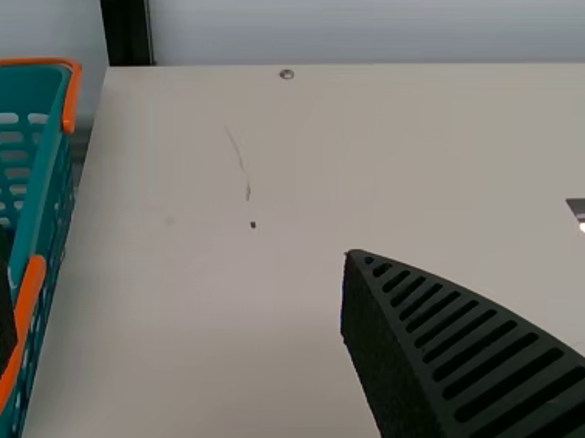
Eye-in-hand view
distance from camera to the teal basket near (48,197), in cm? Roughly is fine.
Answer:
36 cm
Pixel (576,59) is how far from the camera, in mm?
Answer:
697 mm
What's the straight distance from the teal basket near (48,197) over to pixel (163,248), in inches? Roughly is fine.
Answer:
3 in
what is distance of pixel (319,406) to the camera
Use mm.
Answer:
330 mm
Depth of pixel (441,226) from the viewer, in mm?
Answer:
448 mm
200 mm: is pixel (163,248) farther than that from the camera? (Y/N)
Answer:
Y
